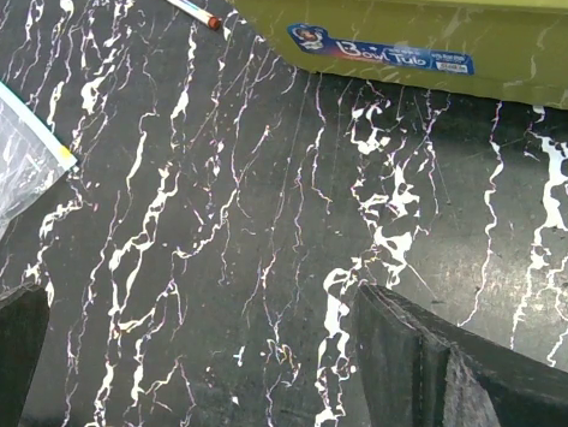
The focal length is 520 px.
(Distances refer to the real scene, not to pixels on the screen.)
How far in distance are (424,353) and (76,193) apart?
486mm

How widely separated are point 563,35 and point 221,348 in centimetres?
30.7

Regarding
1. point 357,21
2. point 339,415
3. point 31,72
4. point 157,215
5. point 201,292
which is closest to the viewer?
point 357,21

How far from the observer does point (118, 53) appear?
21.47 inches

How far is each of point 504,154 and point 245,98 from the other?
0.712 ft

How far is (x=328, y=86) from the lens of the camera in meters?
0.442

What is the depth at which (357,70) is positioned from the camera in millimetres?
385

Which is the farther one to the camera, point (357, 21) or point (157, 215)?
point (157, 215)

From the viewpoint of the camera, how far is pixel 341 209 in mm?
410

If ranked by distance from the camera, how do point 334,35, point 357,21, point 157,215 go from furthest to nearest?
1. point 157,215
2. point 334,35
3. point 357,21

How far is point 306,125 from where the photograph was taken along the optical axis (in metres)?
0.440

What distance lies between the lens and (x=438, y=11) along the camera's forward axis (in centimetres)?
27.0

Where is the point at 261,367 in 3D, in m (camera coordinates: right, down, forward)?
(-0.018, 0.120, 0.402)

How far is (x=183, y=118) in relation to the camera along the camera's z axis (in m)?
0.491

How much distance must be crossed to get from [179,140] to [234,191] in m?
0.083

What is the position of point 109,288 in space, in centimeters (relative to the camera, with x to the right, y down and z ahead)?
(-16.5, 7.0, 47.4)

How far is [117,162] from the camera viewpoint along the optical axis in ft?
1.670

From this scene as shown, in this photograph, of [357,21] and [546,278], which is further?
[546,278]

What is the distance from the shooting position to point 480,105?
0.392 m

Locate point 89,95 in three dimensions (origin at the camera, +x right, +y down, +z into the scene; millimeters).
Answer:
(-210, -127, 547)

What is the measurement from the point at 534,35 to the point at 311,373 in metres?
0.256

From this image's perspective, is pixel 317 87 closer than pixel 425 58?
No

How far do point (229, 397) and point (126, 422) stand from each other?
0.340ft
